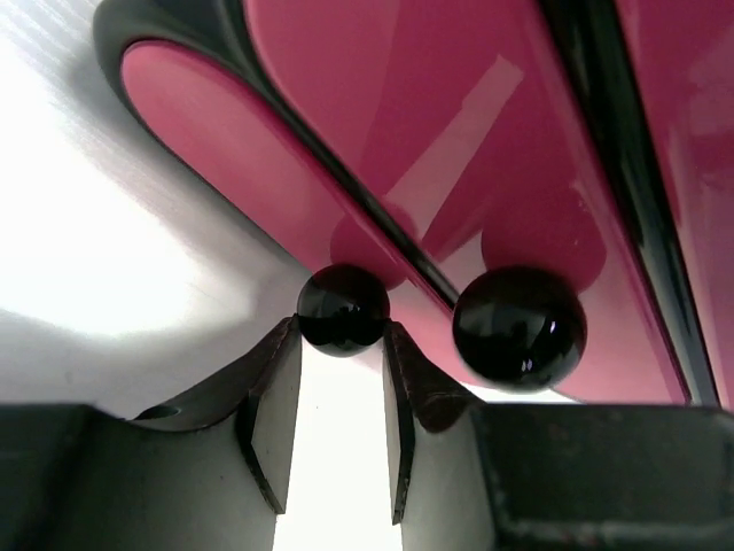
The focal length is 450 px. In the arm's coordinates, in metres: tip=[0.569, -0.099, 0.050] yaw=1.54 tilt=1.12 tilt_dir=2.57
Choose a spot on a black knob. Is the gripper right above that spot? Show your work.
Black knob: at (518, 316)
Spot straight below the gripper: (342, 330)
Gap right in the picture: about -0.006 m, after correcting for the viewing angle (in raw pixels, the point is right of the landing spot)
Gap up in the picture: about 0.009 m
Picture right, in the arm's axes = (cos(yaw), sin(yaw)) = (cos(1.54), sin(1.54)) = (0.031, 1.000)
Picture up, in the arm's axes = (-sin(yaw), cos(yaw)) = (-1.000, 0.031)
Move = gap right * picture right + gap up * picture up = -0.006 * (0.031, 1.000) + 0.009 * (-1.000, 0.031) = (-0.009, -0.006) m
New position = tip + move = (0.569, -0.099) + (-0.009, -0.006) = (0.560, -0.105) m
Length of the move = sqrt((-0.009)^2 + (-0.006)^2) = 0.011 m
Lined up (within 0.02 m)? 0.011 < 0.02, so yes
